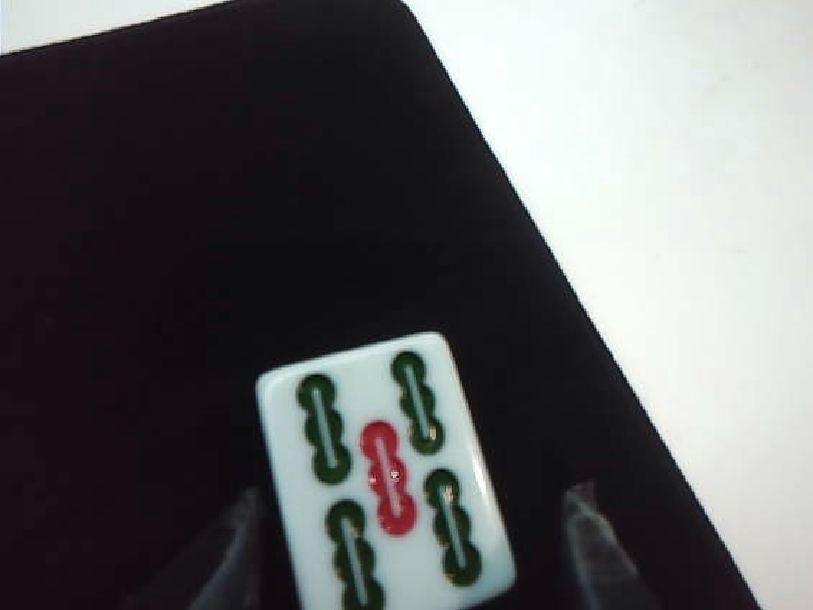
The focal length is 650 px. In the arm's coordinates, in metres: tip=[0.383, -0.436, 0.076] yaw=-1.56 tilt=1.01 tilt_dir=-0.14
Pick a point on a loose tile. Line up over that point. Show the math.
Loose tile: at (384, 478)
Where the gripper would land: (400, 533)
Gap right in the picture ≈ -0.004 m
Gap up in the picture ≈ 0.008 m
Picture right, in the arm's axes = (cos(yaw), sin(yaw)) = (cos(-1.56), sin(-1.56)) = (0.011, -1.000)
Picture up, in the arm's axes = (-sin(yaw), cos(yaw)) = (1.000, 0.011)
Move = gap right * picture right + gap up * picture up = -0.004 * (0.011, -1.000) + 0.008 * (1.000, 0.011) = (0.008, 0.004) m
Goal = tip + move = (0.383, -0.436) + (0.008, 0.004) = (0.391, -0.432) m
Length of the move = sqrt(0.008^2 + 0.004^2) = 0.009 m
Lined up before the move (within 0.02 m)? 0.009 < 0.02, so yes
